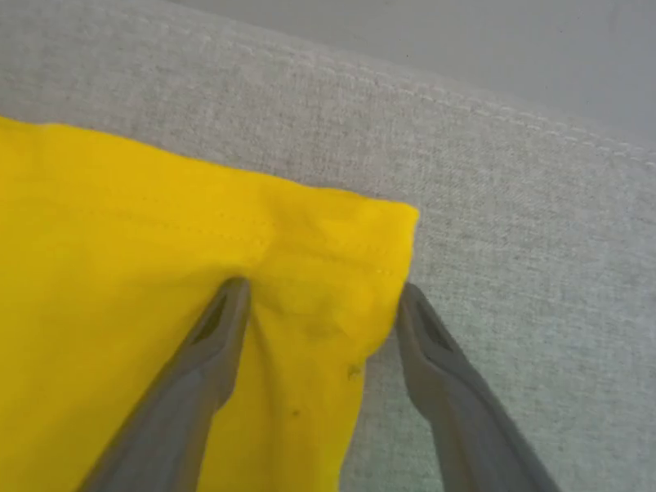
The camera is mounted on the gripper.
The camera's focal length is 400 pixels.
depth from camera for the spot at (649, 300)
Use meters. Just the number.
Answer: 0.127
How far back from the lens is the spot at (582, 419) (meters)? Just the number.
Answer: 0.117
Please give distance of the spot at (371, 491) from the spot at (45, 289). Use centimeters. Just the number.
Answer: 10.1
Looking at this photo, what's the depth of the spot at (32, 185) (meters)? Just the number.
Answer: 0.106
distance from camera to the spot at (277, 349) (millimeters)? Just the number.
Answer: 105
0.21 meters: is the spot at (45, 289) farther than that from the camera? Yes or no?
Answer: no
